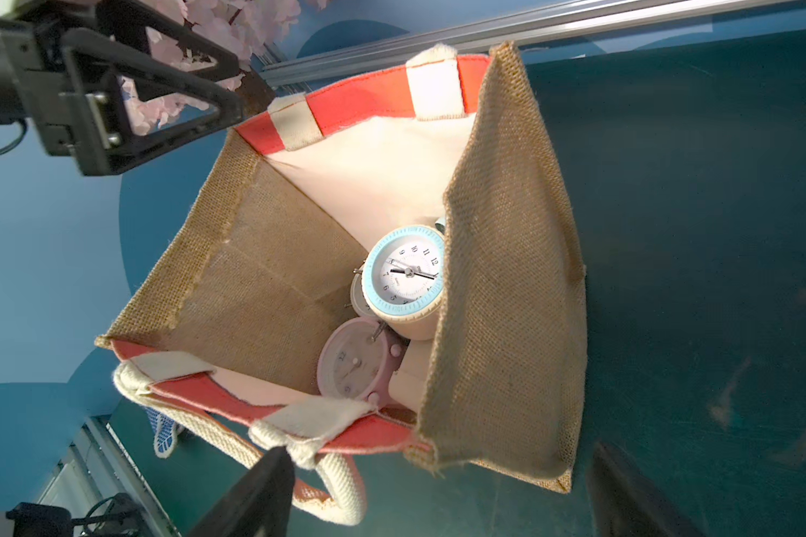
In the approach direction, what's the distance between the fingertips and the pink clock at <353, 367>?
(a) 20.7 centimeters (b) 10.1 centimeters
(a)
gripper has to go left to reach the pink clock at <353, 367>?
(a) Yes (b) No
(a)
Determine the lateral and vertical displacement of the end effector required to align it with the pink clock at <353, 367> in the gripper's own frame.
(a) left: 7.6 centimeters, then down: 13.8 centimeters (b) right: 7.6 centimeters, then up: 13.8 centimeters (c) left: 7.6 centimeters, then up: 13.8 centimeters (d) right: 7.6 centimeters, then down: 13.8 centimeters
(a)
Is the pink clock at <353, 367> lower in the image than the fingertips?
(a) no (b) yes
(a)
